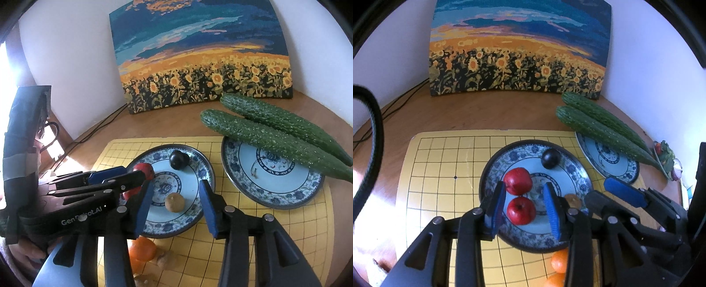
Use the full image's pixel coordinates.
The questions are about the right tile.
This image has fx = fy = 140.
What's the actual width across the dark plum @ column 550, row 158? Answer: 2.8 cm
Please estimate how far the yellow grid mat @ column 441, row 176 lies from the dark plum @ column 550, row 158. Answer: 14.3 cm
Depth estimate for the dark plum @ column 550, row 158, please. Answer: 16.8 cm
Along the viewing direction, how far away is the yellow grid mat @ column 441, row 176? Answer: 14.8 cm
